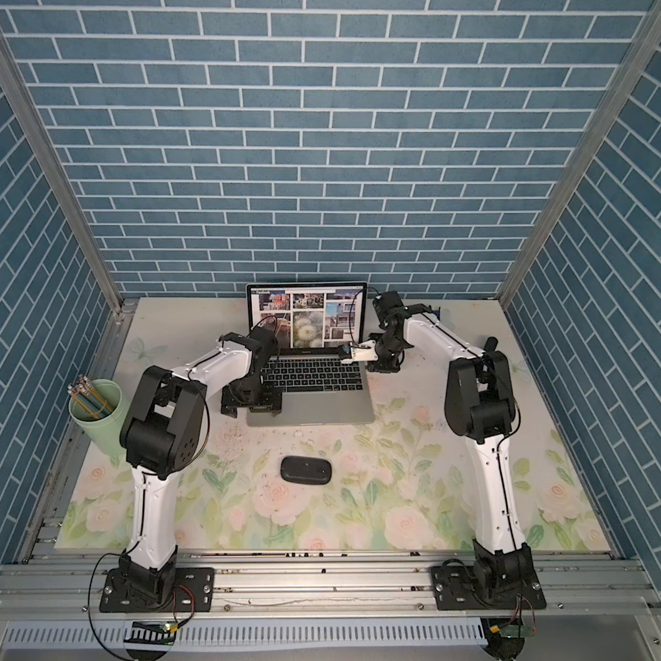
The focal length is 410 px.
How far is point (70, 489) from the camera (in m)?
0.877
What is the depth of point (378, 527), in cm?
82.7
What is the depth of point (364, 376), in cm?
105.5
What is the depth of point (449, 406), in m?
0.664
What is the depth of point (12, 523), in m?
0.817
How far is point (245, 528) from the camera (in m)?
0.824
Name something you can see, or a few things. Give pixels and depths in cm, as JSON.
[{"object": "aluminium rail frame", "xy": [367, 586], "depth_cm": 77.0}]
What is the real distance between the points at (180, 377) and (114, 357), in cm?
63.2
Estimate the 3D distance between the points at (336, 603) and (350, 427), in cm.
35.8
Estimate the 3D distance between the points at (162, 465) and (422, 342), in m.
0.494
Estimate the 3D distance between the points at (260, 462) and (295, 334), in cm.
33.9
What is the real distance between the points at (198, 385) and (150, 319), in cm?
70.3
